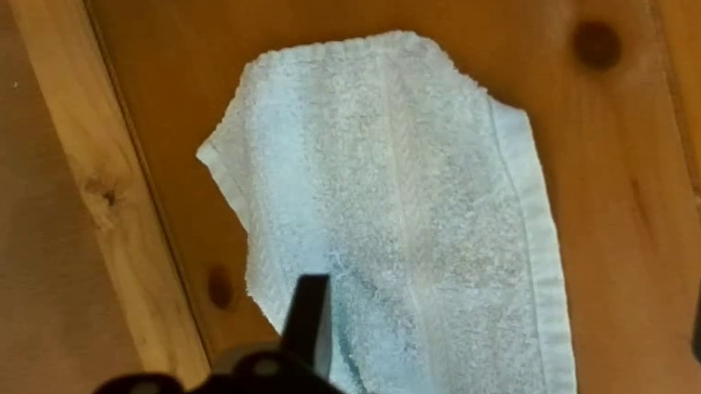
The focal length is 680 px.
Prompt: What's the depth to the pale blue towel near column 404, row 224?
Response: 30.1cm

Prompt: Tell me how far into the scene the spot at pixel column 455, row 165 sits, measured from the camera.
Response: 27.8cm

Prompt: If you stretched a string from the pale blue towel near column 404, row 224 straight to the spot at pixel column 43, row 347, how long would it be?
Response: 20.7cm

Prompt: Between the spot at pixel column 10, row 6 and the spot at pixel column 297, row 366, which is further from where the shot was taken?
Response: The spot at pixel column 10, row 6

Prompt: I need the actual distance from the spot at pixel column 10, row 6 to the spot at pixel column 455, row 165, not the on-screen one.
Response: 26.6cm

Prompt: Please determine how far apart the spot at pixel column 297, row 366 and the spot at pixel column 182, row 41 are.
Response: 29.0cm

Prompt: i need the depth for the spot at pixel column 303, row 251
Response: 33.4cm

